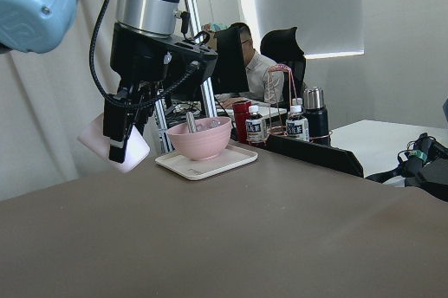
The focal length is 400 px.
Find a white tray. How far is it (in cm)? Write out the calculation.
Location: (233, 157)
Opposite edges: (167, 168), (257, 156)
Span in pixels = √((257 - 167)² + (168 - 156)²) = 91 px
Actual span ≈ 25.9 cm
Depth = focal length × actual span / span in pixels = 400 × 25.9 / 91 = 113.8 cm
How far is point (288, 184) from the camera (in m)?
0.908
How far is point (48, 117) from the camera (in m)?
1.628
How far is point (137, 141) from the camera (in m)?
0.617
